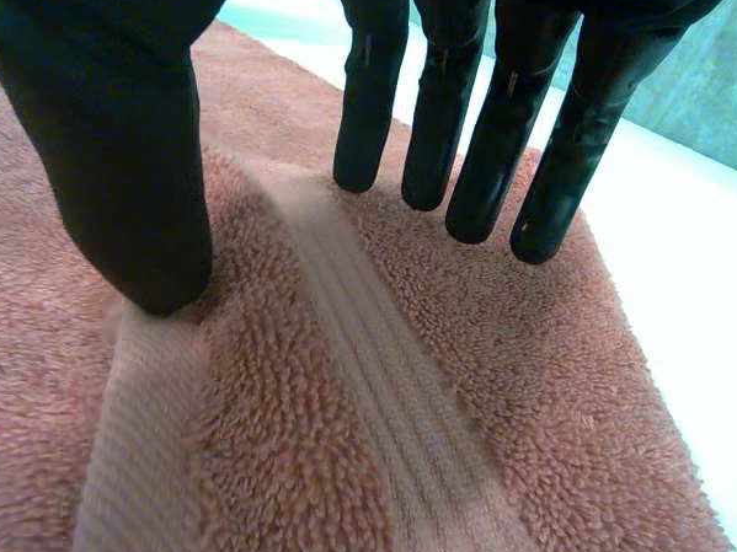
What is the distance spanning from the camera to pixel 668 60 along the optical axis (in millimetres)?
569

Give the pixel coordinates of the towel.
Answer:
[416, 392]

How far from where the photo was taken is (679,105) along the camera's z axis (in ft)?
1.881

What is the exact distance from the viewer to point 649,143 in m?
0.525

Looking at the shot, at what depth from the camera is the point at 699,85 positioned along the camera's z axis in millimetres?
556

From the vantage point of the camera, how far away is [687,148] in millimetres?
573

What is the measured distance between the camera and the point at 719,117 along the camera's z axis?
1.807 ft
